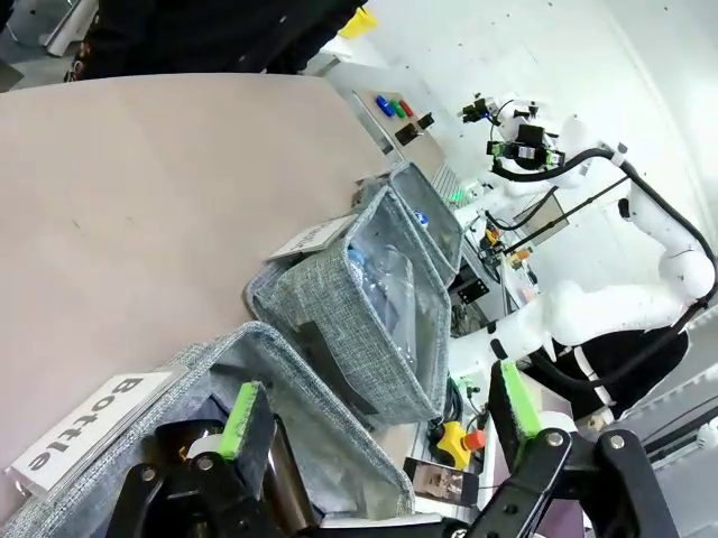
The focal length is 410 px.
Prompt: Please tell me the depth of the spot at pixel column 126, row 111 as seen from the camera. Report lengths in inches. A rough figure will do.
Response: 15 in

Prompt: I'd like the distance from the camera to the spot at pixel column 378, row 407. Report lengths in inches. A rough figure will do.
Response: 16 in

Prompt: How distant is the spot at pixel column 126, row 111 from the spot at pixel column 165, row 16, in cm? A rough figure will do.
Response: 26 cm

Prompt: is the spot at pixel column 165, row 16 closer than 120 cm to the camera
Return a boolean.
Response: true

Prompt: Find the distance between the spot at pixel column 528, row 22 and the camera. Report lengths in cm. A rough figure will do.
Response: 240 cm

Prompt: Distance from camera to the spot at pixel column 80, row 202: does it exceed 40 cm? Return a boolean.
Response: false

